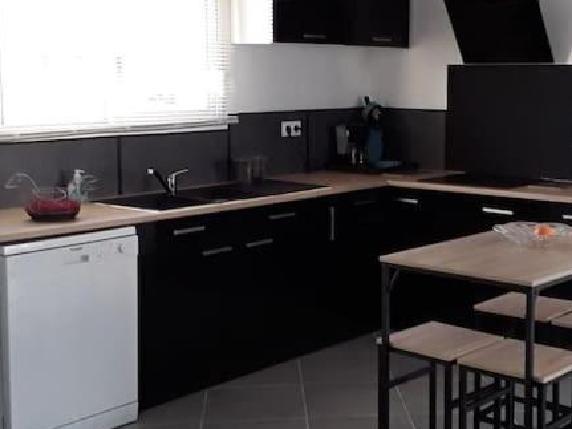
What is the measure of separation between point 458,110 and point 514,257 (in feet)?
7.98

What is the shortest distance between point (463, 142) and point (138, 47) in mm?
1984

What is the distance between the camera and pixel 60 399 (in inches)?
155

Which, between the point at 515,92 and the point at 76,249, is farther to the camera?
the point at 515,92

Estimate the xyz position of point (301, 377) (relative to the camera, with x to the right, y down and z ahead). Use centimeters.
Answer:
(8, 82, 478)

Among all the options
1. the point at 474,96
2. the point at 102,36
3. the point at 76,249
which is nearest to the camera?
the point at 76,249

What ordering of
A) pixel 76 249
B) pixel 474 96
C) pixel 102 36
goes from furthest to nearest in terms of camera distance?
1. pixel 474 96
2. pixel 102 36
3. pixel 76 249

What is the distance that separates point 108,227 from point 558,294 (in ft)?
7.47

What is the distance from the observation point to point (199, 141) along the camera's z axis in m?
5.10

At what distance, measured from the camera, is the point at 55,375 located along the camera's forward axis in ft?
12.8

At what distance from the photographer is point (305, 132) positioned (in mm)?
5729

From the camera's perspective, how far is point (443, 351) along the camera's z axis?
3154 millimetres

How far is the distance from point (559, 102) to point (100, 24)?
247 centimetres

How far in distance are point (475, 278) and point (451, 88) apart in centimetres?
277

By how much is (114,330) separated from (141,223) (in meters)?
0.46

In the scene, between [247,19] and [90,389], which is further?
[247,19]

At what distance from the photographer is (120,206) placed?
14.6 ft

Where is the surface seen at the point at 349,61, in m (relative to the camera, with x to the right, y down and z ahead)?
(0.41, -0.98, 6.01)

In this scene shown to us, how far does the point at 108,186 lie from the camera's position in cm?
469

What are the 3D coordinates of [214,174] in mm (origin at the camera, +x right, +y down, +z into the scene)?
(-386, -219, 5202)

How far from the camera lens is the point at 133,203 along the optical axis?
4.62 meters

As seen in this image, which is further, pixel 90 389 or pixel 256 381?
pixel 256 381

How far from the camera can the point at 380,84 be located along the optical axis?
609 centimetres
